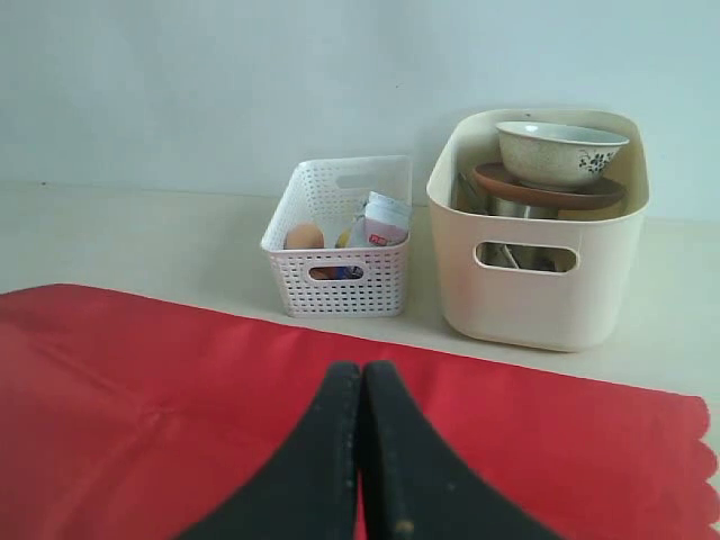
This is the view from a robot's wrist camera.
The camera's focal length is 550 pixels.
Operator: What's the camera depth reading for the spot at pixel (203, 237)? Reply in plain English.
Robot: 0.759 m from the camera.
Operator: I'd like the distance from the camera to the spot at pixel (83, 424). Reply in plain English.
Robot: The depth is 0.485 m.
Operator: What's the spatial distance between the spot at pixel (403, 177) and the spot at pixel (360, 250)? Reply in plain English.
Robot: About 0.211 m apart.
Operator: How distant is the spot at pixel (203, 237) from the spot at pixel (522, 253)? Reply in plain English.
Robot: Roughly 0.445 m in a straight line.
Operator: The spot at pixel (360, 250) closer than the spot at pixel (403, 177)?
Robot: yes
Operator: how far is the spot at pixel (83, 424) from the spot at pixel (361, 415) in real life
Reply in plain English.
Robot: Roughly 0.470 m in a straight line.
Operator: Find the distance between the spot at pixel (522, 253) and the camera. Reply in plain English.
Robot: Looks like 0.497 m.
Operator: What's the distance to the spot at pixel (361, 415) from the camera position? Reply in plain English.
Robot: Somewhere near 0.098 m.
